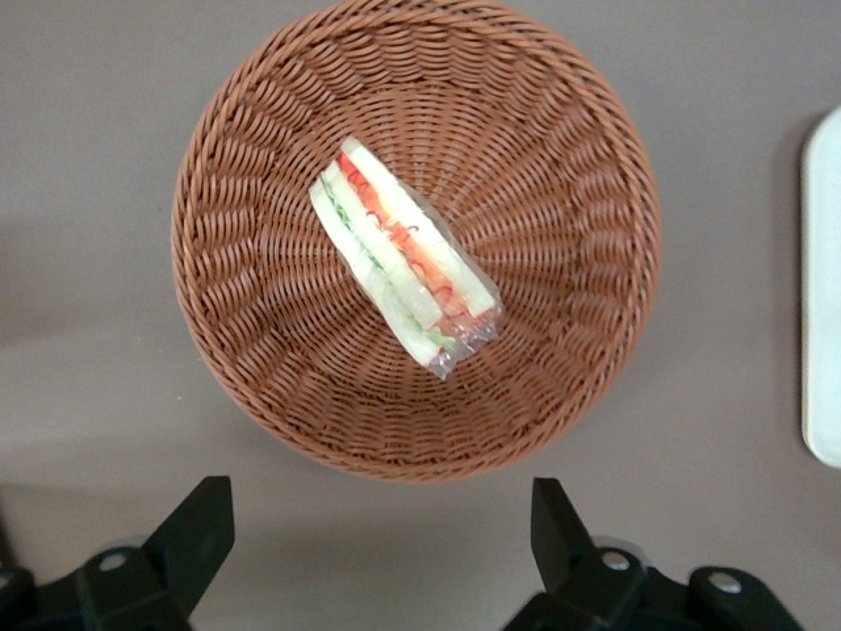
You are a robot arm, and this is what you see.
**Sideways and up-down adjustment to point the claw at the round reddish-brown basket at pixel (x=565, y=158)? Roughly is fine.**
right: 103 millimeters, up: 128 millimeters

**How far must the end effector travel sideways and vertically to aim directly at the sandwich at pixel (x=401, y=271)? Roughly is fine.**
right: 1 millimeter, up: 62 millimeters

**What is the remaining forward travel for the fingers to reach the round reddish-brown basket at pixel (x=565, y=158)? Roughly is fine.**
183 millimeters

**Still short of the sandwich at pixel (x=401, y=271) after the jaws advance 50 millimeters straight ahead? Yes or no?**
yes

